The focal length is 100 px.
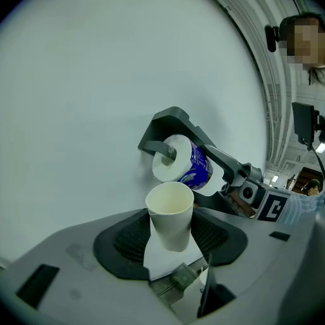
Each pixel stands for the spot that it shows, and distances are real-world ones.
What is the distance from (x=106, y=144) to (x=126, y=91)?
0.129 metres

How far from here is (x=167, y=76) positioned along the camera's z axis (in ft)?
0.693

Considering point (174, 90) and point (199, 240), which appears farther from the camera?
point (174, 90)

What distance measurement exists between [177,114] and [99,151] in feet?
0.578

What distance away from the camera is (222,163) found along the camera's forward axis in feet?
0.537

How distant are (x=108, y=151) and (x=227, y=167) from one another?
247 mm

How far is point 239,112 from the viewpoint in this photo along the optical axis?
0.451m

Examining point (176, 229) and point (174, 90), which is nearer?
point (176, 229)

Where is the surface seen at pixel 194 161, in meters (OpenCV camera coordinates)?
(0.053, -0.003, 0.154)

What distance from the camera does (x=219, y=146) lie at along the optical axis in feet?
1.311

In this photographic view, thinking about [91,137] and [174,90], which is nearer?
[91,137]

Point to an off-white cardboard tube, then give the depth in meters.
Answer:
(170, 216), 0.069 meters

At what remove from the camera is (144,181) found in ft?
0.846

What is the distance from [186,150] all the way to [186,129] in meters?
0.052

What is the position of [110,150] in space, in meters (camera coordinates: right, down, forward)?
(-0.116, -0.027, 0.198)

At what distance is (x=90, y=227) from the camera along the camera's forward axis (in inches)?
1.80

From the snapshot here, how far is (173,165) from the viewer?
16.7cm

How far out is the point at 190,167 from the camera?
6.04 inches
